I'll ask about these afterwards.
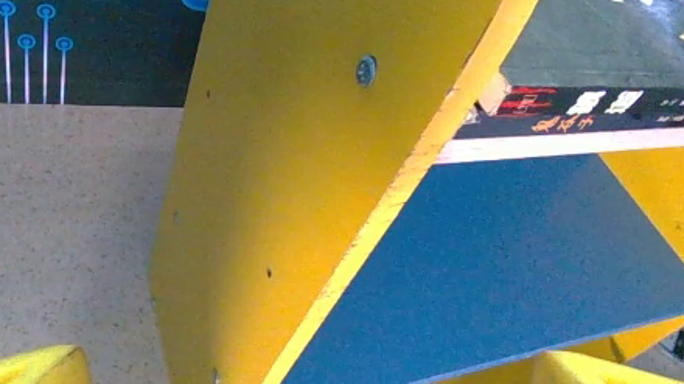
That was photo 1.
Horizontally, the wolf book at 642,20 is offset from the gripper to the right.
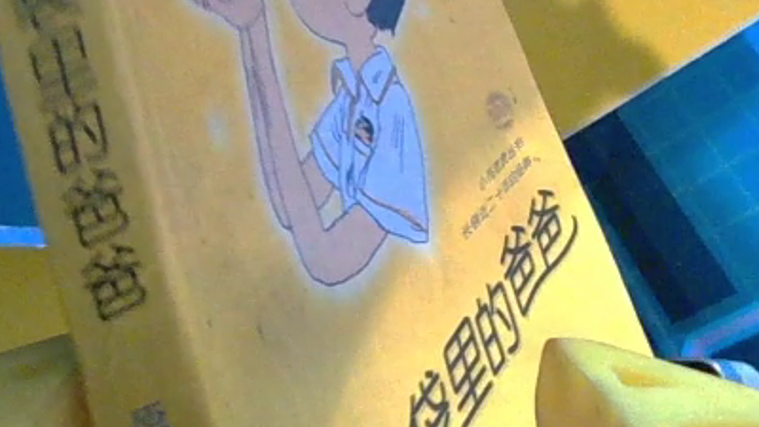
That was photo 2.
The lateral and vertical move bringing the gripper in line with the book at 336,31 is 0.1 cm to the right and 2.1 cm up.
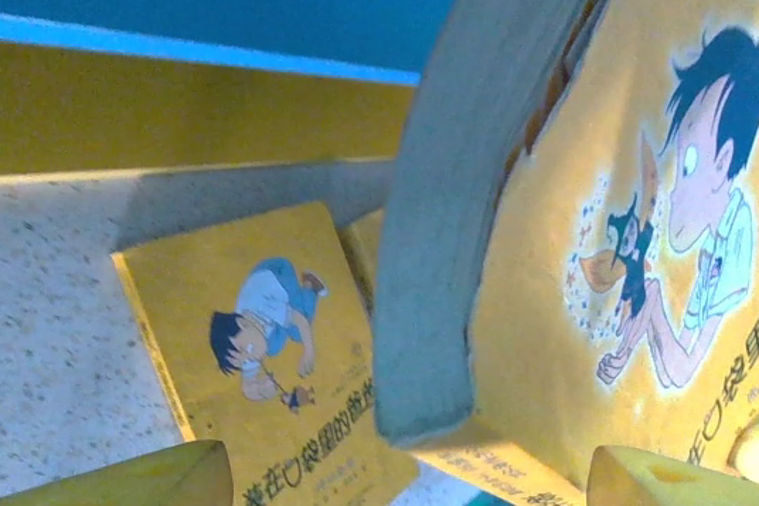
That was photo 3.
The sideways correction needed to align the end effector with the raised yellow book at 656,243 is 5.3 cm to the right.
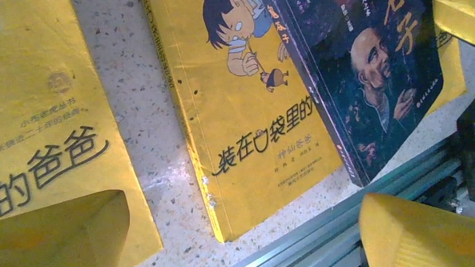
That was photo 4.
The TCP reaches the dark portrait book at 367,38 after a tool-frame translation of 9.4 cm to the right, 0.3 cm up and 16.5 cm forward.
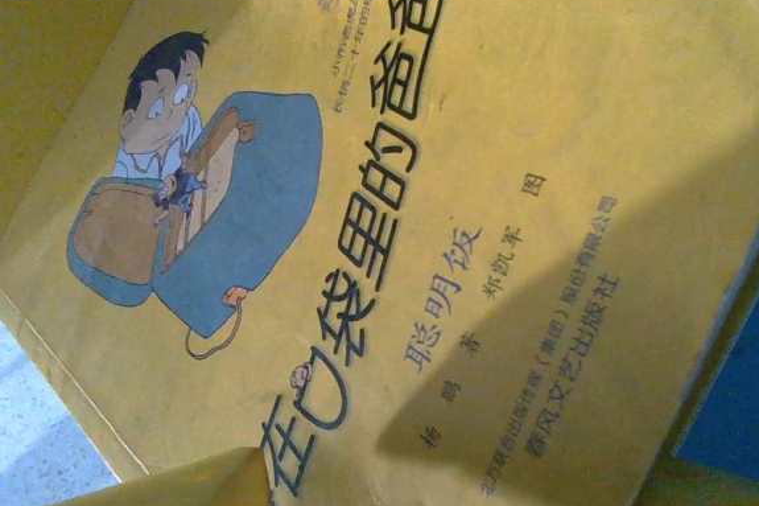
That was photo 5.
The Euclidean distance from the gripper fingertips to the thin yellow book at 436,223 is 4.5 cm.
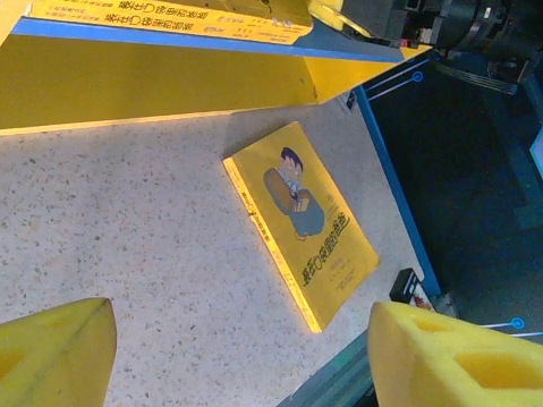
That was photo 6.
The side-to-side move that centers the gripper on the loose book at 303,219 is 7.0 cm to the right.
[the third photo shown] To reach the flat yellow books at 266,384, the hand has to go left.
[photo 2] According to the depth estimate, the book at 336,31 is 14.2 cm from the camera.
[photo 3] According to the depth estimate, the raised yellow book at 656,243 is 11.8 cm from the camera.
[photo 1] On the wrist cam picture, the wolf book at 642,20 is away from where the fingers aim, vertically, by 1.4 cm up.
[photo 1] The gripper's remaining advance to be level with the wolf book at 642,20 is 16.9 cm.
